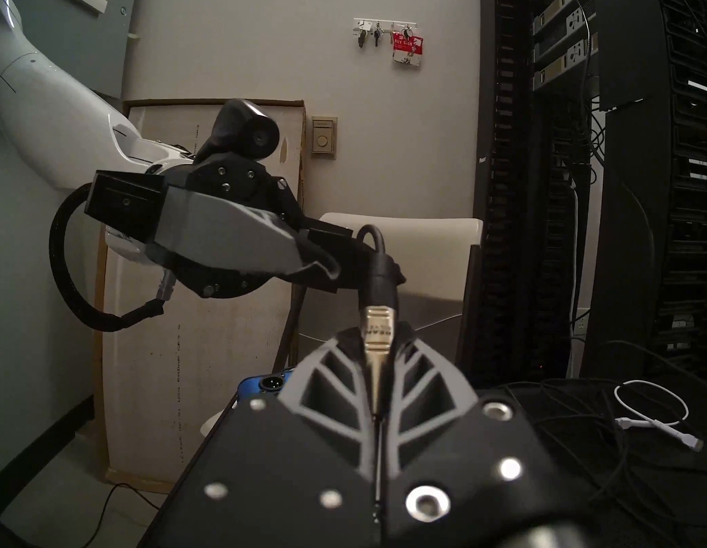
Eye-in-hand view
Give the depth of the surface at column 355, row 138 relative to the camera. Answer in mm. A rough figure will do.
1098 millimeters
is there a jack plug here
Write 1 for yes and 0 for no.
1
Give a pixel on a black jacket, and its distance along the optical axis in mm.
black jacket not found
